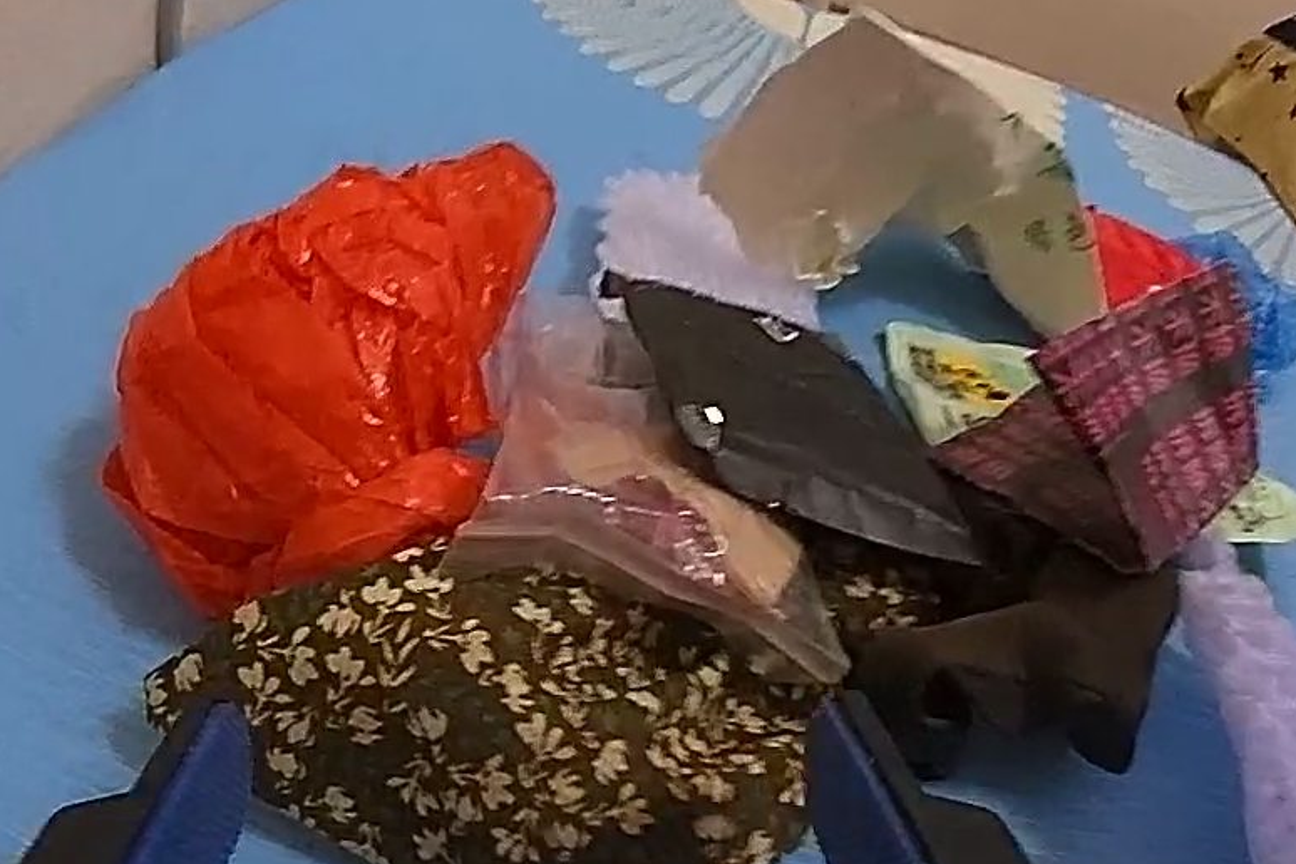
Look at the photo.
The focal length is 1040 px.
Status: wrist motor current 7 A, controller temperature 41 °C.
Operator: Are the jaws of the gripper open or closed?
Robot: They are open.
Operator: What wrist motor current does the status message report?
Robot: 7 A
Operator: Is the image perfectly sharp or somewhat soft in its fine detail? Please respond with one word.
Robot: Soft
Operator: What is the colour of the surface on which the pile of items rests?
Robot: The surface beneath the items is blue.
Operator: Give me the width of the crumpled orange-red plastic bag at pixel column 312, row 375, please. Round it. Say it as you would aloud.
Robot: three inches
